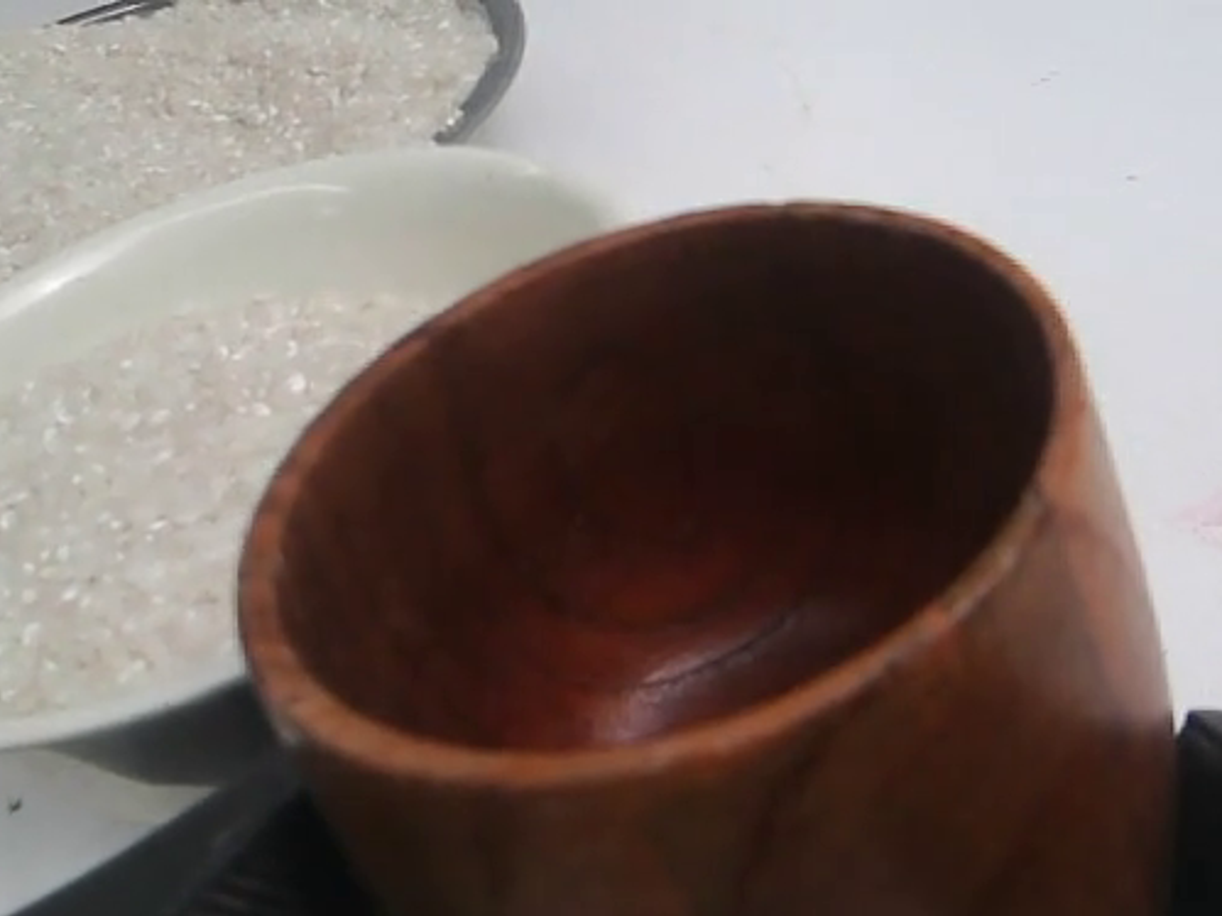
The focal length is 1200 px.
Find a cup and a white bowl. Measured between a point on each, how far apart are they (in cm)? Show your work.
Cup: pixel (699, 635), depth ≈ 13.8 cm
White bowl: pixel (422, 221), depth ≈ 21.2 cm
Offset in the image plane ≈ 8.4 cm
Depth offset = 21.2 - 13.8 = 7.4 cm
Distance = √(offset in the image plane² + depth offset²) = √(8.4² + 7.4²) = 11.2 cm
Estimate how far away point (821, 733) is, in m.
0.070
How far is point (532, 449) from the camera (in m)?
0.124
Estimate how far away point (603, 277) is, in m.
0.116
